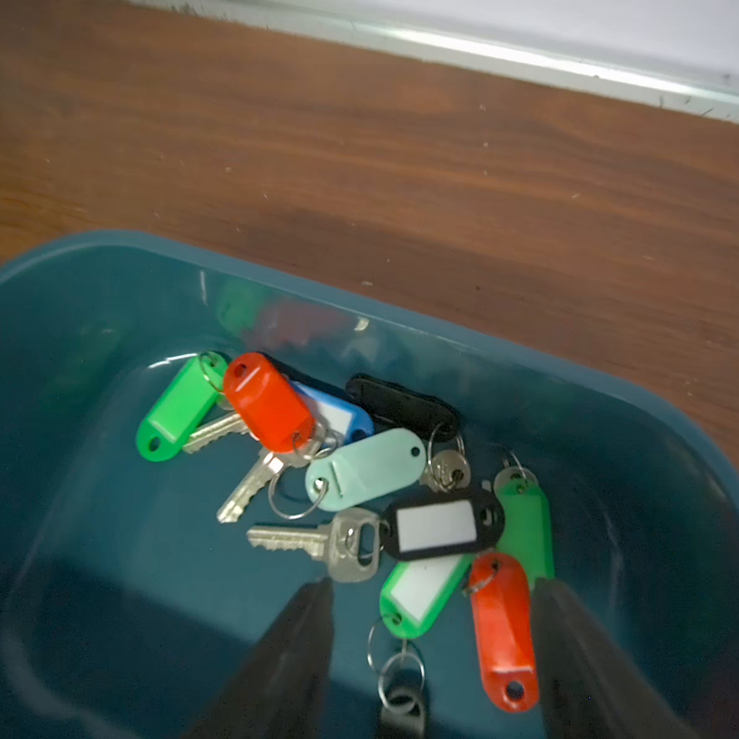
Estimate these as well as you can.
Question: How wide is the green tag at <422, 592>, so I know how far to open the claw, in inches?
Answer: about 0.9 in

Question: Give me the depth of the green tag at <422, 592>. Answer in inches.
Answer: about 6.3 in

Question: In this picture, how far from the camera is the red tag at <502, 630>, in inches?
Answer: about 6.0 in

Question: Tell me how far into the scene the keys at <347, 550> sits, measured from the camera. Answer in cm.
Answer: about 16.9 cm

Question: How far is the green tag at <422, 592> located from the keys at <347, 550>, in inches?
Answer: about 1.3 in

